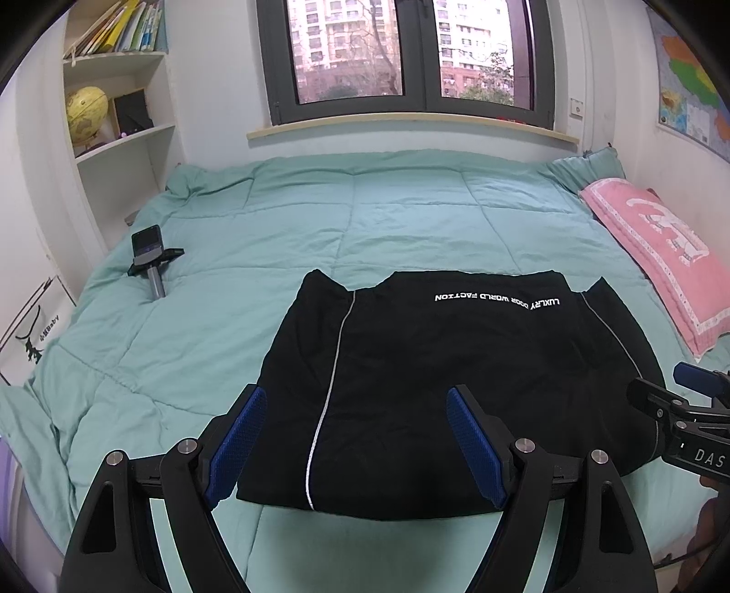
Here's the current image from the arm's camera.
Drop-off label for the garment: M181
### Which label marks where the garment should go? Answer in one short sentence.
The garment should go to the spot labelled M181.

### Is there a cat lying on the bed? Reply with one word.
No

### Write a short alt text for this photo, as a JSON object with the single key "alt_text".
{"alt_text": "Two grippers reach over a bed where a dark piece of clothing is laid out below a window."}

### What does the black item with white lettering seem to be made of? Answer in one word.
Fabric

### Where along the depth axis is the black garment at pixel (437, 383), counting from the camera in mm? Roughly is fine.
262 millimetres

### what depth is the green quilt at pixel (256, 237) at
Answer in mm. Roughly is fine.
662 millimetres

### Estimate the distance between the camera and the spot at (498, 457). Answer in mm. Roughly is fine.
65 millimetres

